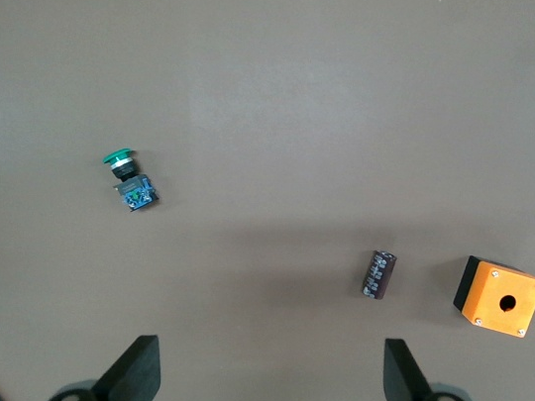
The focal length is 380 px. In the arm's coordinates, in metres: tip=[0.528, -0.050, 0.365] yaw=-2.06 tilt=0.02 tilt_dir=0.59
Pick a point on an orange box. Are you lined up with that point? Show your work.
Orange box: pixel (497, 296)
Spot straight below the gripper: (294, 222)
Offset right in the image: about 0.256 m
Offset up in the image: about -0.087 m
Image right, in the arm's axes = (cos(yaw), sin(yaw)) = (cos(-2.06), sin(-2.06)) = (-0.470, -0.883)
Image up, in the arm's axes = (-sin(yaw), cos(yaw)) = (0.883, -0.470)
Move = offset right * image right + offset up * image up = 0.256 * (-0.470, -0.883) + (-0.087) * (0.883, -0.470) = (-0.197, -0.185) m
Target = tip + move = (0.528, -0.050) + (-0.197, -0.185) = (0.331, -0.235) m
Distance to move = sqrt((-0.197)^2 + (-0.185)^2) = 0.270 m
Lined up (within 0.02 m)? 0.270 >= 0.02, so no
